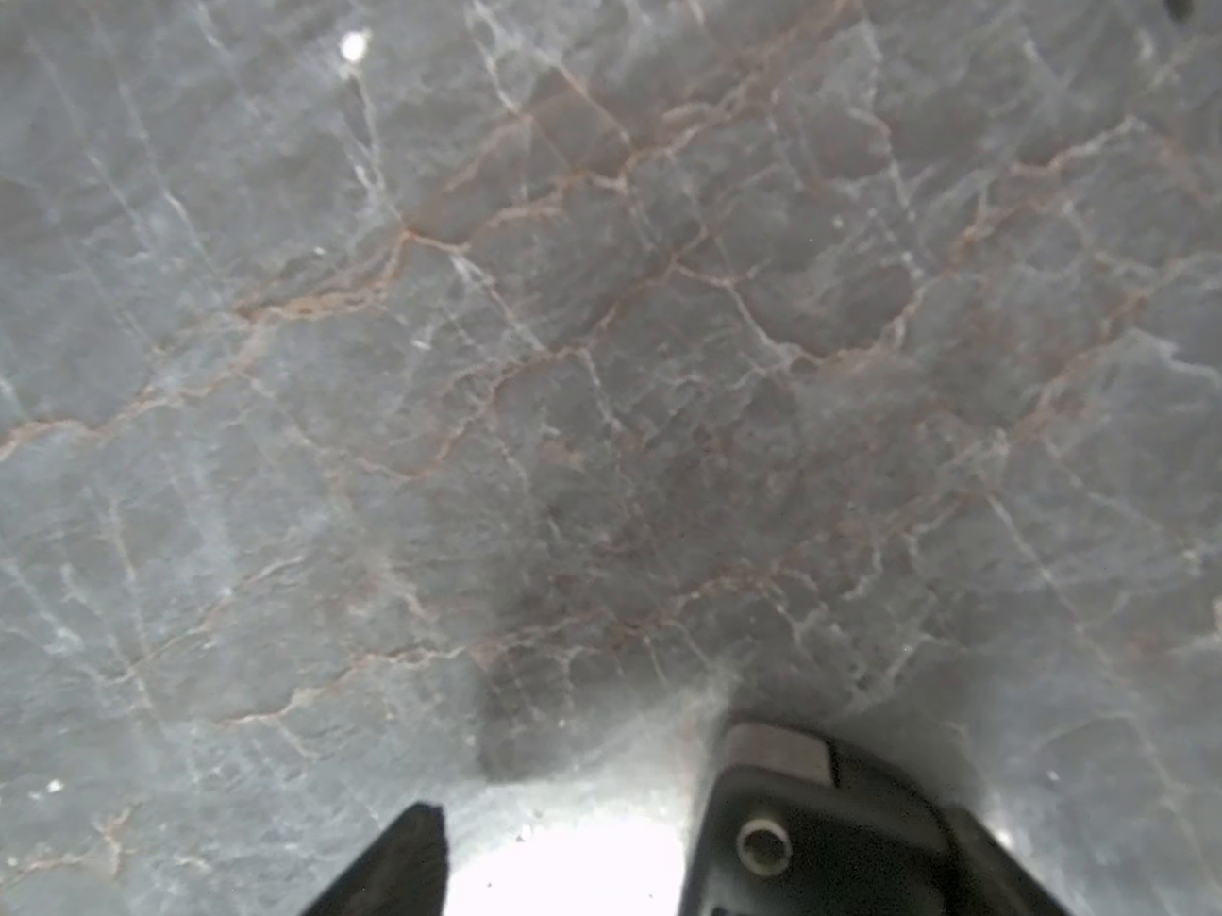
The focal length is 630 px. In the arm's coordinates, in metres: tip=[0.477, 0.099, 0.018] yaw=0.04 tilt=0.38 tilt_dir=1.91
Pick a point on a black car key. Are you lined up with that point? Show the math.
Black car key: at (811, 894)
Spot straight below the gripper: (698, 833)
Error right in the picture ≈ 0.016 m
Error up in the picture ≈ 0.005 m (measured parallel to the ground, though from here the point appears below the landing spot)
Picture right, in the arm's axes = (cos(yaw), sin(yaw)) = (cos(0.04), sin(0.04)) = (0.999, 0.040)
Picture up, in the arm's axes = (-sin(yaw), cos(yaw)) = (-0.040, 0.999)
Move = error right * picture right + error up * picture up = 0.016 * (0.999, 0.040) + 0.005 * (-0.040, 0.999) = (0.016, 0.006) m
New position = tip + move = (0.477, 0.099) + (0.016, 0.006) = (0.493, 0.105) m
Distance to move = sqrt(0.016^2 + 0.006^2) = 0.017 m
Lined up (within 0.02 m)? 0.017 < 0.02, so yes
